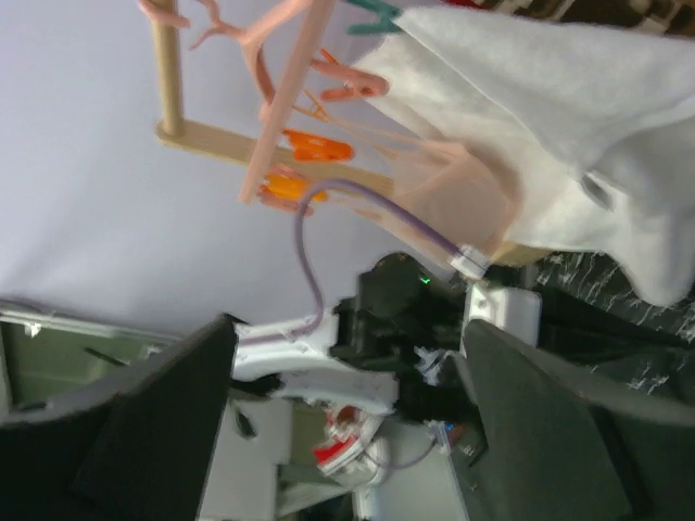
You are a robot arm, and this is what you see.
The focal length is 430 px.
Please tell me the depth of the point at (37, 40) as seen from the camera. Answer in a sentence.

Along the camera's viewing axis, the point at (37, 40) is 0.580 meters out.

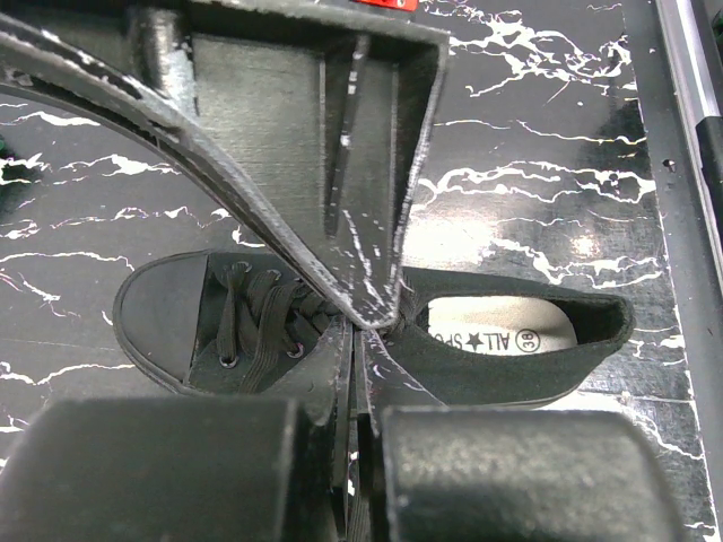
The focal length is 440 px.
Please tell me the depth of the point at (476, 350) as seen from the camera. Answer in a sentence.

Along the camera's viewing axis, the point at (476, 350) is 0.233 meters out.

